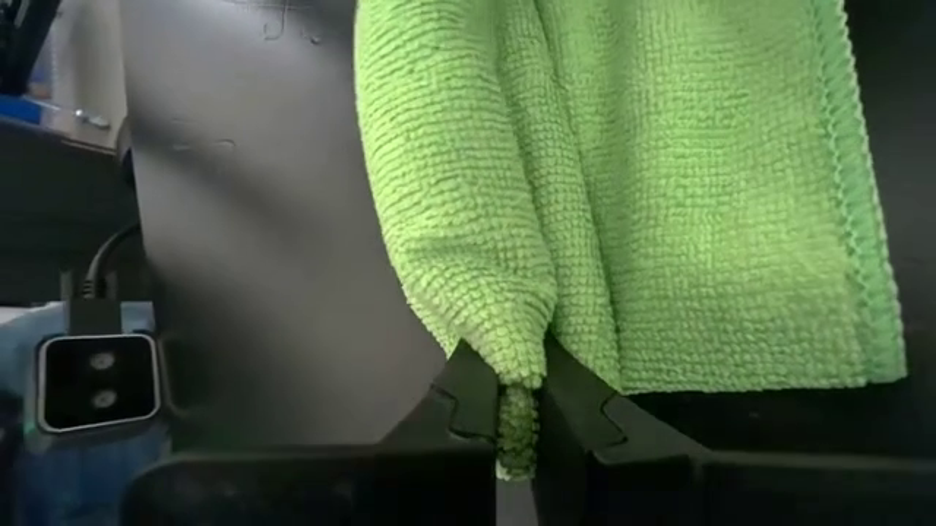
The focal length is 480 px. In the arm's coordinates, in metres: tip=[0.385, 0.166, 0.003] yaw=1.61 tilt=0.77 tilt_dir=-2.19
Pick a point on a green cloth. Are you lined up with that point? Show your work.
Green cloth: at (625, 195)
Where the gripper would land if lowered straight down: (517, 345)
Error right in the image ≈ 0.022 m
Error up in the image ≈ 0.034 m
Image right, in the arm's axes = (cos(yaw), sin(yaw)) = (cos(1.61), sin(1.61)) = (-0.039, 0.999)
Image up, in the arm's axes = (-sin(yaw), cos(yaw)) = (-0.999, -0.039)
Move = error right × image right + error up × image up = 0.022 × (-0.039, 0.999) + 0.034 × (-0.999, -0.039) = (-0.035, 0.021) m
Goal = tip + move = (0.385, 0.166) + (-0.035, 0.021) = (0.350, 0.187) m
Distance to move = √((-0.035)² + 0.021²) = 0.041 m
Lined up (within 0.02 m)? 0.041 ≥ 0.02, so no
